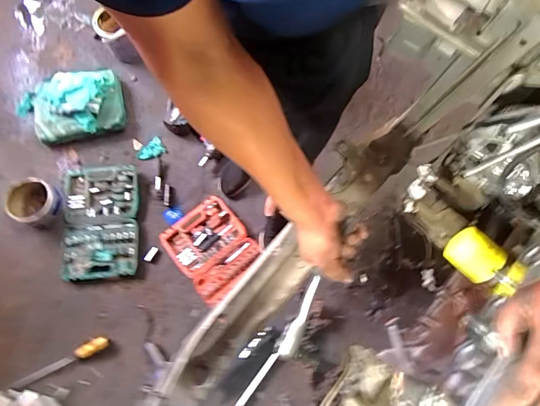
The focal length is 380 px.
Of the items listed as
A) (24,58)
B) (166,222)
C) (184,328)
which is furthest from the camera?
(24,58)

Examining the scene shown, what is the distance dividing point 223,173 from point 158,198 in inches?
9.78

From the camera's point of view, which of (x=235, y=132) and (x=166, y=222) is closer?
(x=235, y=132)

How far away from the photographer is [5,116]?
1484 millimetres

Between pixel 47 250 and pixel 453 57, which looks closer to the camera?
pixel 453 57

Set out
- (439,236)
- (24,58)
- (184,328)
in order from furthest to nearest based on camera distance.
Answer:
(24,58)
(184,328)
(439,236)

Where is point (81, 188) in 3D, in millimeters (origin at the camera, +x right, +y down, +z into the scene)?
(-679, -52, 1387)

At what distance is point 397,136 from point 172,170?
861mm

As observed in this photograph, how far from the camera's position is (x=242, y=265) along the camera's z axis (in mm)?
1305

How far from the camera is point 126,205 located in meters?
1.37

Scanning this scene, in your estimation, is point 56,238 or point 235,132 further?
point 56,238

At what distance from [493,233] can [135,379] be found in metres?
1.07

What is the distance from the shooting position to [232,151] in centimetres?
45.8

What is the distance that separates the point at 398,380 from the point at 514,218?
0.42m

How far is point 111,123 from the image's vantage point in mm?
1448

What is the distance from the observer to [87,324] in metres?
1.24

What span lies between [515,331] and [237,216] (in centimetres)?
105.6

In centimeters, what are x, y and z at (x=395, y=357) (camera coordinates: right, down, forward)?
(22.5, 27.4, 67.1)

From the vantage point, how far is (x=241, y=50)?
16.87 inches

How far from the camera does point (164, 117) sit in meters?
1.48

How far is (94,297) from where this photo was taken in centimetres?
127.9

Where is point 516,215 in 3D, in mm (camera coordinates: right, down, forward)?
(439, 22, 660)

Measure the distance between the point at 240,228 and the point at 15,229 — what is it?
79.4 cm
